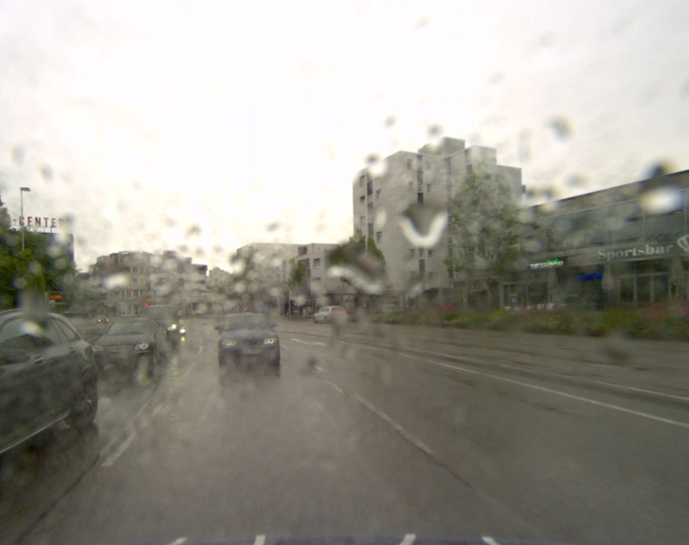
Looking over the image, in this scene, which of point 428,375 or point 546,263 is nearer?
point 428,375

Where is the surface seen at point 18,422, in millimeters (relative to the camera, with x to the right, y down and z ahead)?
(-3297, 1508, 3836)

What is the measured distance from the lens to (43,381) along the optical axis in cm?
439

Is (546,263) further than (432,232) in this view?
No

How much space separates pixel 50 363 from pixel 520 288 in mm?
37118

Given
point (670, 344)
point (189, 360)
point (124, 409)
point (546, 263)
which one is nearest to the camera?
point (124, 409)

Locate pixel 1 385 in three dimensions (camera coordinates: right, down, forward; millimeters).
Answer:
(-3225, 1053, 3566)

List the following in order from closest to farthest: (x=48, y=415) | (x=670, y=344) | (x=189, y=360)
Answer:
(x=48, y=415), (x=189, y=360), (x=670, y=344)

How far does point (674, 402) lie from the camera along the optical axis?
758cm

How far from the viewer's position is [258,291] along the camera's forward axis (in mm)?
69387

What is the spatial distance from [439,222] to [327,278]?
1582 centimetres

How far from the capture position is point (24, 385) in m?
4.07

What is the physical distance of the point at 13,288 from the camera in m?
12.3

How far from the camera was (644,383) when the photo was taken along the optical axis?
9.07m

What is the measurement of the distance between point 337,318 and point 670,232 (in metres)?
20.8

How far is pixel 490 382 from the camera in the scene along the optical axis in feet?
30.2

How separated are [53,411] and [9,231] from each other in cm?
4019

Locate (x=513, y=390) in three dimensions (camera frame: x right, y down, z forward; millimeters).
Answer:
(2944, 2153, 8514)

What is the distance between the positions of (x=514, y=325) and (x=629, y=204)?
47.1 feet

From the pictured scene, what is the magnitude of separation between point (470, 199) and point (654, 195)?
9589mm

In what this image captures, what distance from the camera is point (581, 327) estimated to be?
59.9ft

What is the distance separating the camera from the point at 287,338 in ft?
71.2

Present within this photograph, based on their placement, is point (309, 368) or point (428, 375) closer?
point (428, 375)
